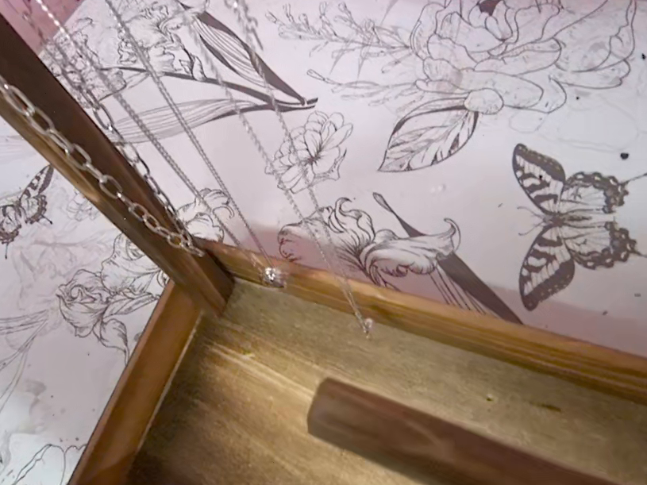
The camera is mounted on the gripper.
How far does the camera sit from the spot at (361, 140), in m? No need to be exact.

~0.37 meters

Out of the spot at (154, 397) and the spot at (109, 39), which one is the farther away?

the spot at (109, 39)

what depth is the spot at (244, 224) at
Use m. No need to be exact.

~0.36 meters

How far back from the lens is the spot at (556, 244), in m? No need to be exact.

~0.30 meters

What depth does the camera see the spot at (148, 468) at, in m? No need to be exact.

~0.29 meters

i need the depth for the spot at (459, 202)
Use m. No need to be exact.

~0.33 meters

